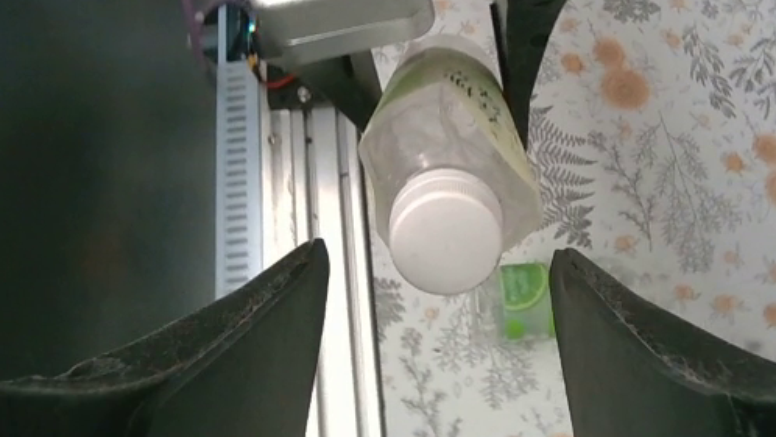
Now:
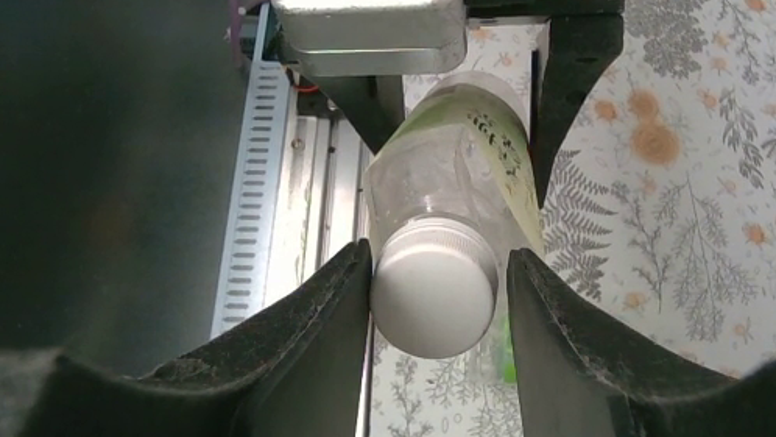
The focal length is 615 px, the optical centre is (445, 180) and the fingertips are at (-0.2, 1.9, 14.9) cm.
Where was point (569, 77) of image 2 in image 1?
[530, 22]
